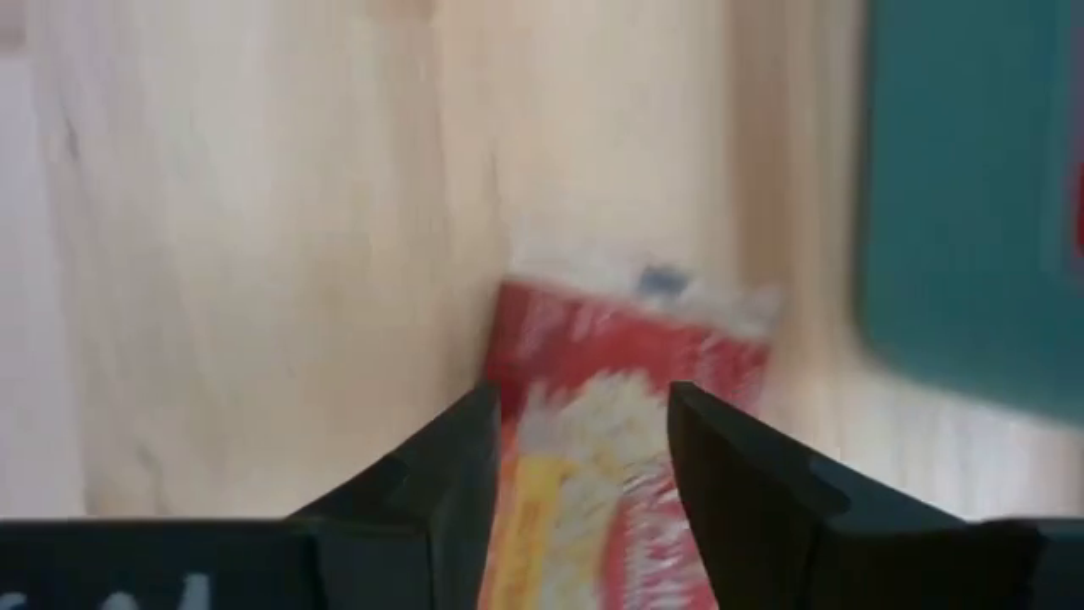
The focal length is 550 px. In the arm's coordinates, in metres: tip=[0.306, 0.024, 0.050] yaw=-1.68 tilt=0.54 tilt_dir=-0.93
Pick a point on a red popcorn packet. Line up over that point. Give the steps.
Red popcorn packet: pixel (593, 548)
Spot straight below the gripper: (496, 370)
Gap right in the picture ≈ 0.032 m
Gap up in the picture ≈ -0.058 m
Picture right, in the arm's axes = (cos(yaw), sin(yaw)) = (cos(-1.68), sin(-1.68)) = (-0.109, -0.994)
Picture up, in the arm's axes = (-sin(yaw), cos(yaw)) = (0.994, -0.109)
Move = gap right × picture right + gap up × picture up = 0.032 × (-0.109, -0.994) + (-0.058) × (0.994, -0.109) = (-0.061, -0.025) m
Target = tip + move = (0.306, 0.024) + (-0.061, -0.025) = (0.245, -0.001) m
Distance to move = √((-0.061)² + (-0.025)²) = 0.066 m
Lined up before moving (within 0.02 m)? 0.066 ≥ 0.02, so no
